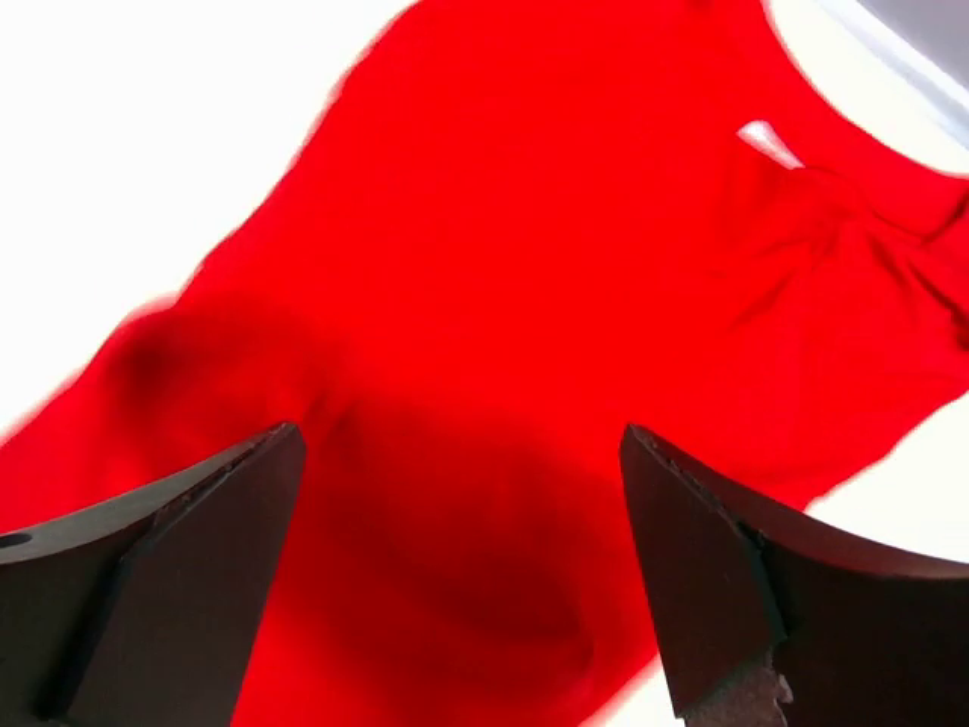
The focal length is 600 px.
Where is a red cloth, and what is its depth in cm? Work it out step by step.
Pixel: (526, 249)
Edge pixels: (250, 671), (800, 76)
Apparent span = √((800 − 250)² + (671 − 76)²) = 810 px
True span ≈ 33.0 cm
Distance = focal length × true span ÷ apparent span = 600 × 33.0 ÷ 810 = 24.4 cm
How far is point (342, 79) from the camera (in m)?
0.239
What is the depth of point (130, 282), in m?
0.238
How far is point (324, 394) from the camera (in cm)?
23.4
